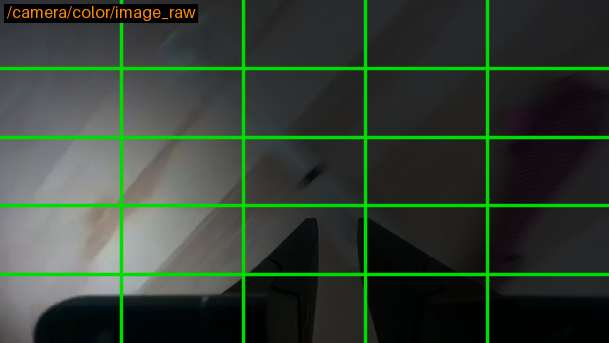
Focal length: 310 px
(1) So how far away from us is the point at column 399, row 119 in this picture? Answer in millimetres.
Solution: That's 157 mm.
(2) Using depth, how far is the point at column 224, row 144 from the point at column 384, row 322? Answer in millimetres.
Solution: My estimate is 133 mm.
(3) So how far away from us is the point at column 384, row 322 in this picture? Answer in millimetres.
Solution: Estimated at 79 mm.
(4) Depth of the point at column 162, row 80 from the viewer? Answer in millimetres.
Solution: Maybe 180 mm.
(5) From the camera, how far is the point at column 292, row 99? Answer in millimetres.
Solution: Close to 166 mm.
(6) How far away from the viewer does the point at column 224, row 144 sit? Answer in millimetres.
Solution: It's about 179 mm away.
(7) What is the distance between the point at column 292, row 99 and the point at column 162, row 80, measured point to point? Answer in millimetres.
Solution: The distance is about 80 mm.
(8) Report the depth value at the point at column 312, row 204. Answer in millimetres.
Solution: It's 174 mm away.
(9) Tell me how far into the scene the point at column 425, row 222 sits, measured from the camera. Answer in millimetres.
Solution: I'd say 163 mm.
